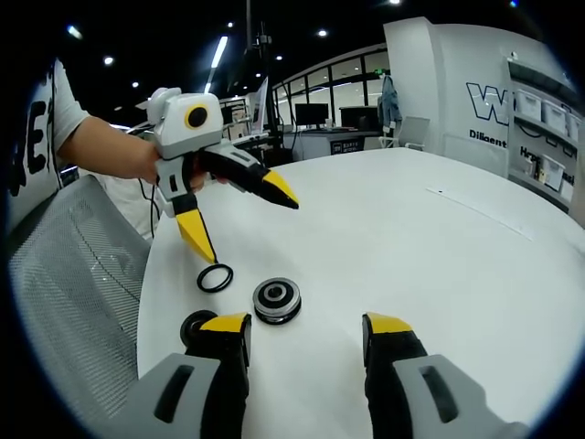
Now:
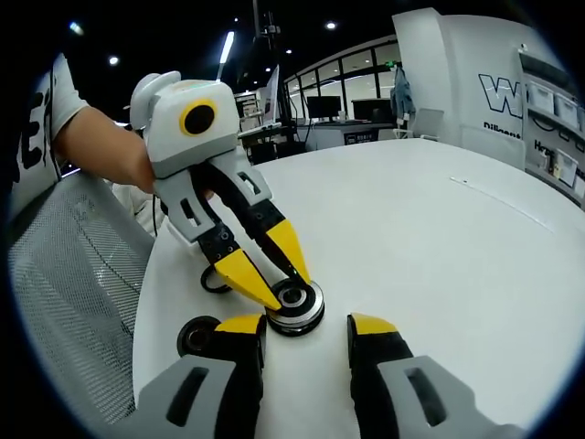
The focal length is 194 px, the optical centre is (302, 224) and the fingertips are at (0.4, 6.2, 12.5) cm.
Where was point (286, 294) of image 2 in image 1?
[270, 290]
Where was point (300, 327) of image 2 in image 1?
[281, 317]
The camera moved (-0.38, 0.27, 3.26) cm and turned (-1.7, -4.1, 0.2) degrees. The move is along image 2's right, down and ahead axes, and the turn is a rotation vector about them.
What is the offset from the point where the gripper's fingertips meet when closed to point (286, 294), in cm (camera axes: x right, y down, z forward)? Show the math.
Same point in image 1: (270, 290)
Lens distortion: too large to triangulate
Depth ≈ 13.1 cm
Right of the camera ≈ -1.1 cm
Down from the camera ≈ 4.9 cm
From the fingertips = (right, down, depth) - fingertips = (-1.1, 4.9, 13.1) - (0.4, 6.2, 12.5) = (-1.5, -1.3, 0.6) cm
If I closed now, would that point be between the fingertips? maybe
